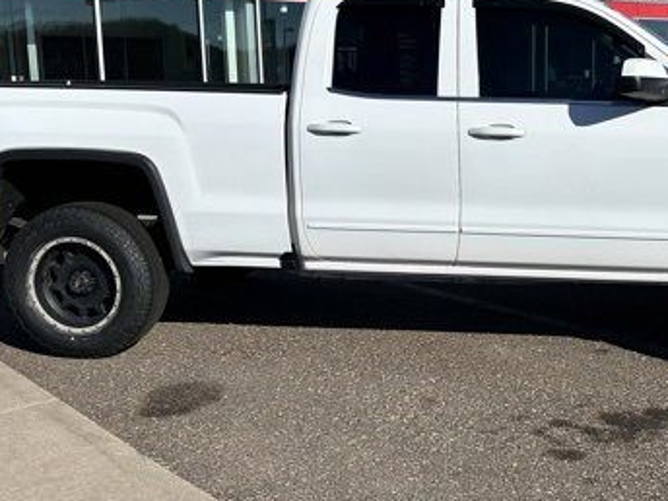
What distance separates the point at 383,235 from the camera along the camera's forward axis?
4.85 metres

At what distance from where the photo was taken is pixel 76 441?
4.05 meters

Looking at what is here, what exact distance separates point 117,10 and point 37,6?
1260 mm

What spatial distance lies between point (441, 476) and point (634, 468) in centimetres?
78

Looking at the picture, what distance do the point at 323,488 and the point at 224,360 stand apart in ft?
5.94

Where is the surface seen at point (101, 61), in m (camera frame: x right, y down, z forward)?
(-3.80, -3.14, 15.78)

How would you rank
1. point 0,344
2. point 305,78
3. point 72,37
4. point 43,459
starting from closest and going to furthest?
point 43,459 < point 305,78 < point 0,344 < point 72,37

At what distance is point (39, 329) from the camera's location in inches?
212

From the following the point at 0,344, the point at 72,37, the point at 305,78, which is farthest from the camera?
the point at 72,37

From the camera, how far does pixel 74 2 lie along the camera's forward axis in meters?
15.4

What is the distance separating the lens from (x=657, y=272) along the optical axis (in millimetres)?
4615

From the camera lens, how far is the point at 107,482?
3649mm

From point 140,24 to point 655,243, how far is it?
42.9 feet

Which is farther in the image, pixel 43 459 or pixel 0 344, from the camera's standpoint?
pixel 0 344

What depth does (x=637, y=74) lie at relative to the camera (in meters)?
4.21

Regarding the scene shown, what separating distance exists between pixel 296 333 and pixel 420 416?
5.38 ft

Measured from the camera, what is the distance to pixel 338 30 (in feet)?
16.2

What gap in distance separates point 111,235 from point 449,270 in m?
1.85

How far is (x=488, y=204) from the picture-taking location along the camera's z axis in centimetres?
467

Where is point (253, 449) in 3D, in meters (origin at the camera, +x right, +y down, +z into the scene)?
(-0.34, 0.85, 4.05)

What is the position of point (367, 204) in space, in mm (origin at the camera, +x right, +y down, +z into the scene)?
(180, -238, 4833)

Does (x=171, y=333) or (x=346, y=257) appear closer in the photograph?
(x=346, y=257)

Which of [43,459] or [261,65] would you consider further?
[261,65]
